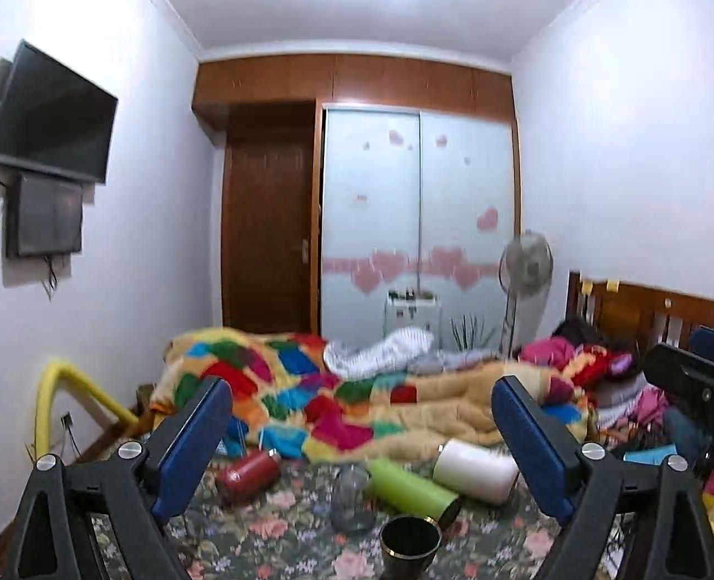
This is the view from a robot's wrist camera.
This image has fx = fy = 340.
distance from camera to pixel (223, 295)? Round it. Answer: The depth is 3.0 m.
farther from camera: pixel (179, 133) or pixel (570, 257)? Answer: Pixel (179, 133).
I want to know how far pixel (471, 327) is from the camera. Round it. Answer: 2.4 m or so.
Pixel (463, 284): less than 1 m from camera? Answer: no
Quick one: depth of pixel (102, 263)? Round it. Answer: It's roughly 1.3 m from the lens.
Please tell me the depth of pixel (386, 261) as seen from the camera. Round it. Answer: Roughly 2.4 m.
